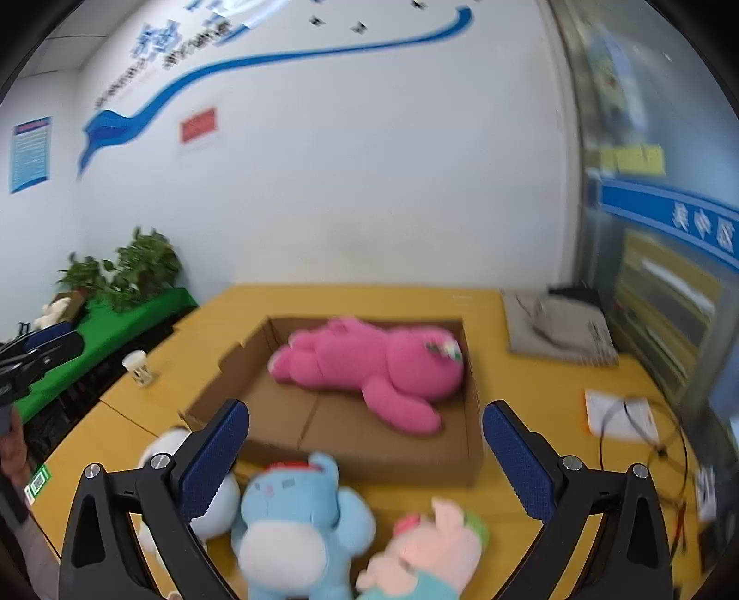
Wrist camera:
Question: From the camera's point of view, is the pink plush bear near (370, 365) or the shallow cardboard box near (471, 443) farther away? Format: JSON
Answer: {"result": "pink plush bear"}

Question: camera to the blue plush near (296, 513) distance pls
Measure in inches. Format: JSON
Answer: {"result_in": 9.2}

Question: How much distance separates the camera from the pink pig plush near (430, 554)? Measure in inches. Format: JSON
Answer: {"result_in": 7.3}

